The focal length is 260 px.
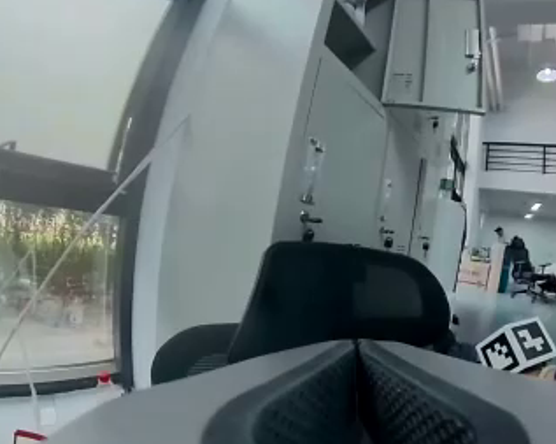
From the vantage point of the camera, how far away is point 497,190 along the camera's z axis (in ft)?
15.39

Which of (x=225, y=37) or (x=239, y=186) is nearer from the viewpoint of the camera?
(x=239, y=186)

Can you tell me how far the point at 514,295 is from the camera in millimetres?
3299

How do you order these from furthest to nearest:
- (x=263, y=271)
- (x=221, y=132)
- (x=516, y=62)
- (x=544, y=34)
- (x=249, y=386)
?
1. (x=516, y=62)
2. (x=544, y=34)
3. (x=221, y=132)
4. (x=263, y=271)
5. (x=249, y=386)

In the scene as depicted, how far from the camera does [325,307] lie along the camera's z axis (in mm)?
350

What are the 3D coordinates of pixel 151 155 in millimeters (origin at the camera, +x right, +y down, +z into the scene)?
(-344, -173, 713)

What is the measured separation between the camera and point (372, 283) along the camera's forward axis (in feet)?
1.28

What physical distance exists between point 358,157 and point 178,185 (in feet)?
1.49

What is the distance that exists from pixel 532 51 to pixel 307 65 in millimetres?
6855

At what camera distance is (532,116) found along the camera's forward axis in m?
4.02

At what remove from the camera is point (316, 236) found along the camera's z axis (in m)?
0.47

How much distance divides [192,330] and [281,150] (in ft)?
0.94

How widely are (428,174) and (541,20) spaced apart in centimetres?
163.3

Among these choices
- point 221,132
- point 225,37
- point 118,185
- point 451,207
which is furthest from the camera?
point 451,207

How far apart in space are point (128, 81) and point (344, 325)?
112.1 cm

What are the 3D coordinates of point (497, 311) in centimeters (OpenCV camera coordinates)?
(273.4, 123.0, 257.1)

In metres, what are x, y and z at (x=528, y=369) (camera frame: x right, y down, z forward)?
(0.327, 0.216, 0.234)

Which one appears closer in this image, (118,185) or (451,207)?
(118,185)

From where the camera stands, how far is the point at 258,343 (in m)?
0.30

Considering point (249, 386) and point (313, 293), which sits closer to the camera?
point (249, 386)

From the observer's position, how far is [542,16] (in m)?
0.89

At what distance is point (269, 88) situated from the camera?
18.04 inches

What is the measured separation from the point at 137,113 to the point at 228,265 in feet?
2.49
